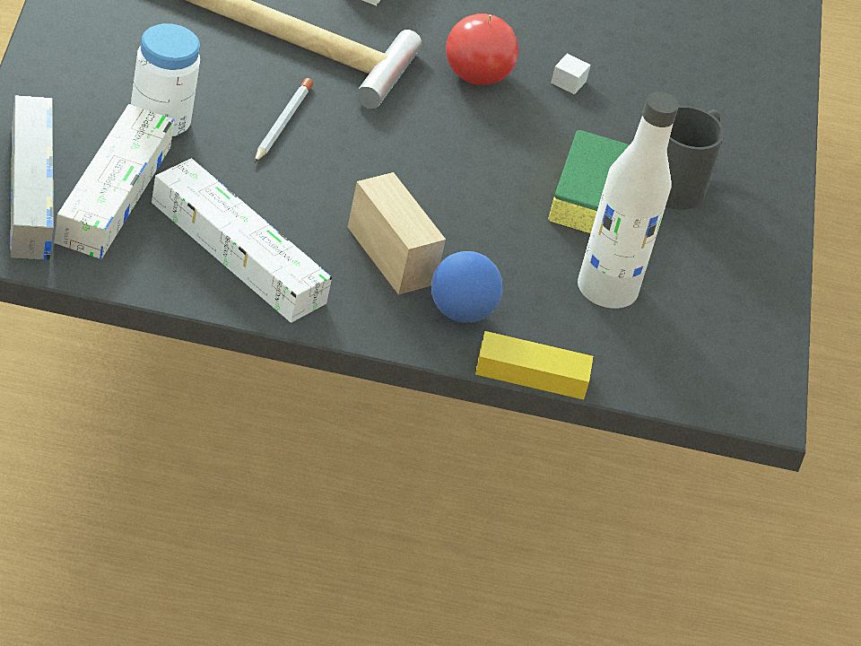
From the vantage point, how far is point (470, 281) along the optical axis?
102.97 inches

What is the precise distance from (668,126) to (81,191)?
54.8 cm

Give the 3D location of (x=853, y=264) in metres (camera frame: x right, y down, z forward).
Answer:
(0.566, -0.079, 3.800)

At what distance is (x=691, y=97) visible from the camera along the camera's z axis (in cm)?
297.1

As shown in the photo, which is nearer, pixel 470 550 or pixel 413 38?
pixel 413 38

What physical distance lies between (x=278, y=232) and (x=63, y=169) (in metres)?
0.229

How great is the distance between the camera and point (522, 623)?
127.57 inches

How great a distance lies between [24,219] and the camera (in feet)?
8.524

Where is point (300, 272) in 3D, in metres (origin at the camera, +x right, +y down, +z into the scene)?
(-0.120, -0.047, 2.619)

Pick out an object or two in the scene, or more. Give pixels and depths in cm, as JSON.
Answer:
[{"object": "hammer", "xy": [328, 45], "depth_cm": 289.5}, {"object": "jar", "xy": [167, 74], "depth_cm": 271.7}]

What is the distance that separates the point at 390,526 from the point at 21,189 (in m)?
0.843

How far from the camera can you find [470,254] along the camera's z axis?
263.4cm

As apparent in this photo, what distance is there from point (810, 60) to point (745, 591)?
0.662m

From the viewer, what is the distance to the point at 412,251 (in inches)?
103.91

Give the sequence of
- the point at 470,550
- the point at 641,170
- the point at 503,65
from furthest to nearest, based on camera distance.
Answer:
the point at 470,550
the point at 503,65
the point at 641,170

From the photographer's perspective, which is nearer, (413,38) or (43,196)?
(43,196)

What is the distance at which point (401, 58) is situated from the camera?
289.4cm

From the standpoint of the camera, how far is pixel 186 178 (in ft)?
8.811
